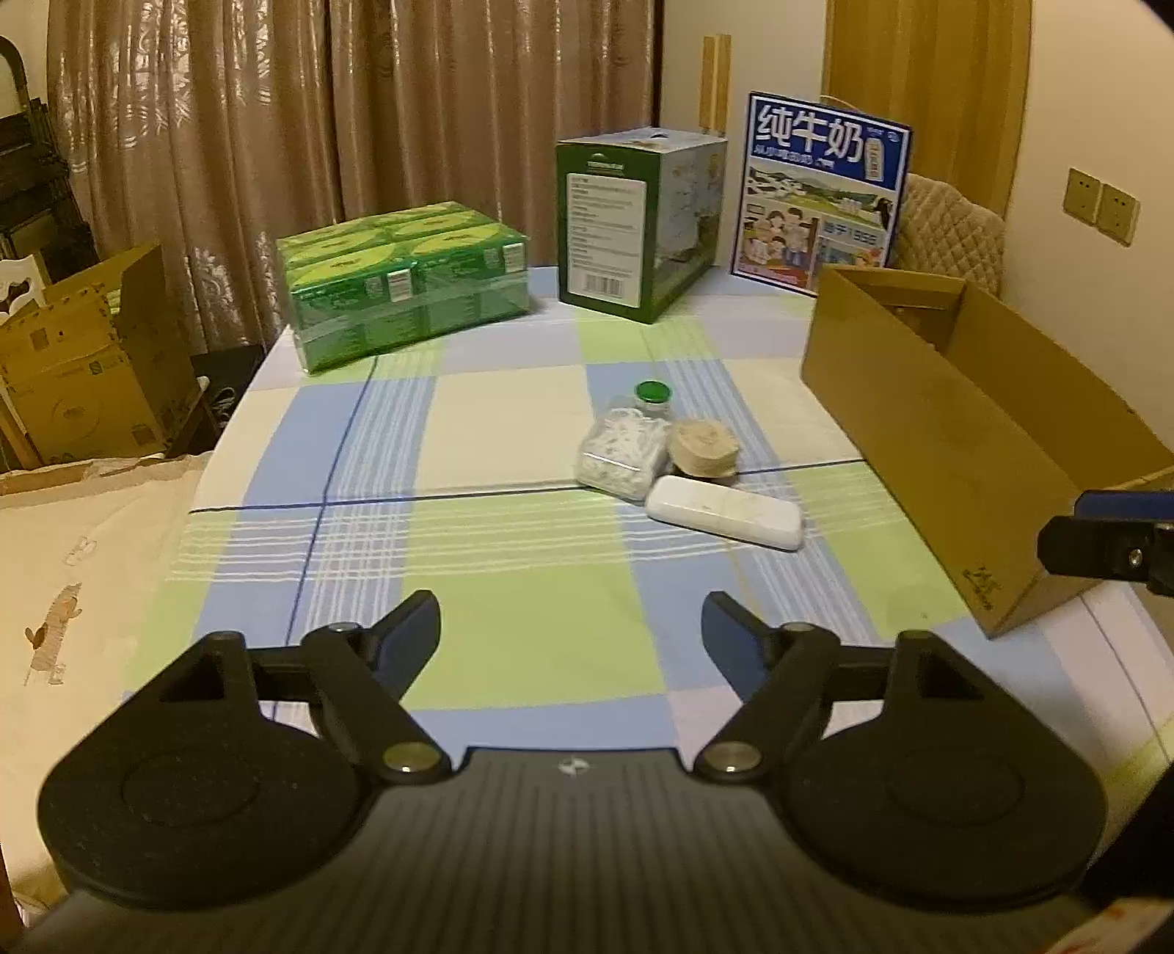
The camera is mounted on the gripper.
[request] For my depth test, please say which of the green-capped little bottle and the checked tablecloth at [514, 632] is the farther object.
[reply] the green-capped little bottle
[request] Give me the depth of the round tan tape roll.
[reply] 389 millimetres
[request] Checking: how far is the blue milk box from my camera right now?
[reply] 613 millimetres
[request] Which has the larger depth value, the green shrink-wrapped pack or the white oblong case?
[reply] the green shrink-wrapped pack
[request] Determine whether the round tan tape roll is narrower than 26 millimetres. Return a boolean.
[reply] false
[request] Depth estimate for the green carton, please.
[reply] 547 millimetres
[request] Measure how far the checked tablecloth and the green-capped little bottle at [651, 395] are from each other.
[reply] 232 millimetres
